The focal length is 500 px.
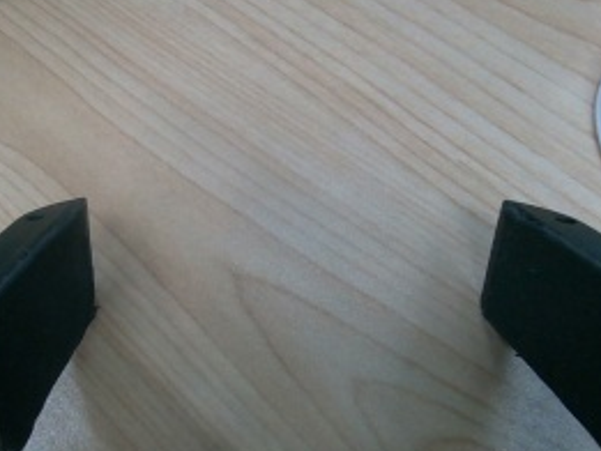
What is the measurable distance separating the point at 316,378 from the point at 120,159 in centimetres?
6.5

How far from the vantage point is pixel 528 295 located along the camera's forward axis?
83mm

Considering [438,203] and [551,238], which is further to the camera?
[438,203]

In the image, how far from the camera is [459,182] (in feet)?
0.39

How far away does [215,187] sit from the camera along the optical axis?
0.11m

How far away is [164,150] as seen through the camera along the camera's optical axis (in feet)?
0.38

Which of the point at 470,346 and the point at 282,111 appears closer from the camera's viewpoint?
the point at 470,346

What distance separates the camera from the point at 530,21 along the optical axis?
0.14 metres

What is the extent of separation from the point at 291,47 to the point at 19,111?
0.07 meters

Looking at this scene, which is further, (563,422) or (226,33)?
(226,33)

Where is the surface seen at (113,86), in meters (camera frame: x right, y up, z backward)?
(-0.048, 0.036, -0.122)

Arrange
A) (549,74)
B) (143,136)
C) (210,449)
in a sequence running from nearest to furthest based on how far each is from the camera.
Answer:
(210,449), (143,136), (549,74)

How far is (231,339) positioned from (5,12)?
0.11 metres

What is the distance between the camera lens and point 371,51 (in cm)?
13.5

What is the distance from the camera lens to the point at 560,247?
7.7 centimetres

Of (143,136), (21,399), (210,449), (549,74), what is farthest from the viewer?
(549,74)

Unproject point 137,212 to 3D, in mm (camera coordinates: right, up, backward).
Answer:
(-36, 3, -107)

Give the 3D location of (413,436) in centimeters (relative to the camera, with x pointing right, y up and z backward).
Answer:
(2.0, -3.8, -9.4)

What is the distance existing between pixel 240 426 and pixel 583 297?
0.193 feet

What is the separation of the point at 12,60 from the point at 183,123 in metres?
0.05

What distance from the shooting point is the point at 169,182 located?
0.11 meters

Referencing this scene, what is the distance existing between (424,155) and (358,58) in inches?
1.30

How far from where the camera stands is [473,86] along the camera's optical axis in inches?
5.23
